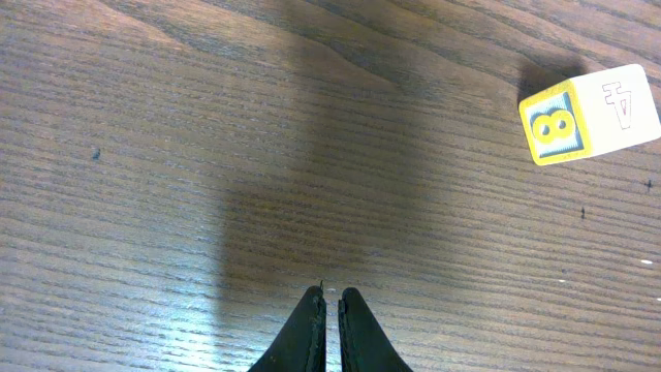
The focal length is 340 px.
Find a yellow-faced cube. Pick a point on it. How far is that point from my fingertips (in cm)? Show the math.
Where the fingertips would meet: pixel (329, 305), depth ≈ 9.5 cm
Yellow-faced cube: pixel (589, 114), depth ≈ 11.9 cm
Forward = object depth − fingertip depth = 11.9 − 9.5 = 2.4 cm
Right of the fingertips ≈ 9.3 cm
Down from the fingertips ≈ -6.0 cm
Total distance = √(forward² + right² + down²) = √(2.4² + 9.3² + (-6.0)²) = 11.3 cm
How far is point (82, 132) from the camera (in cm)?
12.2
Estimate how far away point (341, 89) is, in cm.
13.7
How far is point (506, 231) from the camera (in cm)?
14.3
